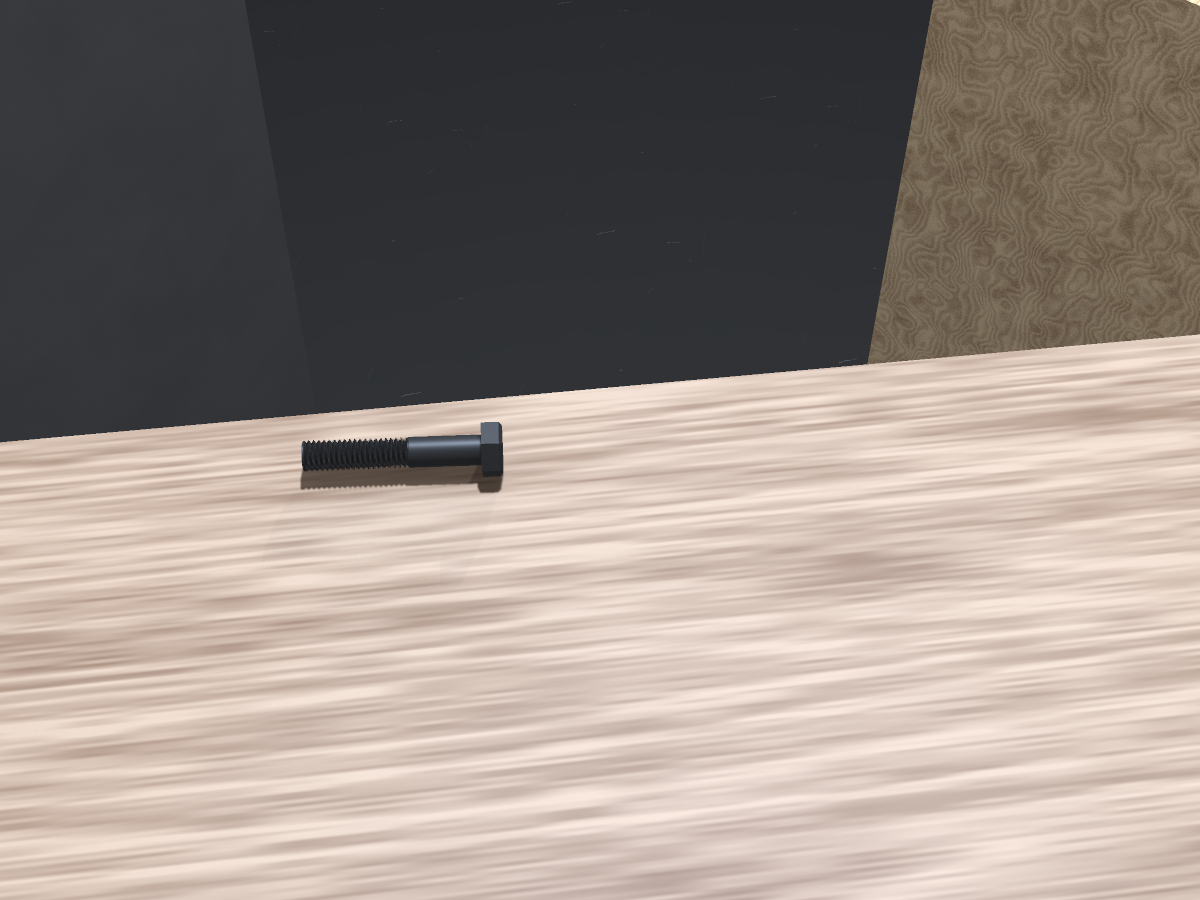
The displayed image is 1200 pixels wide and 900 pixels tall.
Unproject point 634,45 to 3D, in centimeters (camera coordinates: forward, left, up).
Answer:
(261.2, -5.4, 63.1)

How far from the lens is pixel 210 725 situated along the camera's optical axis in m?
0.23

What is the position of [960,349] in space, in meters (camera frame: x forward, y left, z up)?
(0.951, -0.205, 0.057)

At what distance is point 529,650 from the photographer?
0.793 ft

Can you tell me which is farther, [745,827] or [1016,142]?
[1016,142]

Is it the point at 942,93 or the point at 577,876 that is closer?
the point at 577,876

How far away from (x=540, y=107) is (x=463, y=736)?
7.678ft

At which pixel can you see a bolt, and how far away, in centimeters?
(411, 452), 25.9 centimeters

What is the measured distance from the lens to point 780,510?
0.26 meters

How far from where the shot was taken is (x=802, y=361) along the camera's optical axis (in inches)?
84.85

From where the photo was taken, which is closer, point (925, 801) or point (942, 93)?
point (925, 801)

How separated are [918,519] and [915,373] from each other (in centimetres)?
3.2

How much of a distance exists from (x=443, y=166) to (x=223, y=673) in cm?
222.3

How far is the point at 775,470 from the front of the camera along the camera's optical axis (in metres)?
0.27

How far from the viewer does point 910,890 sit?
0.713 ft

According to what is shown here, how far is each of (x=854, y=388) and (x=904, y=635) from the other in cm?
5.0

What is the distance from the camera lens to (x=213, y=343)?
0.98m

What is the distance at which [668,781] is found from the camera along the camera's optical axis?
228 mm
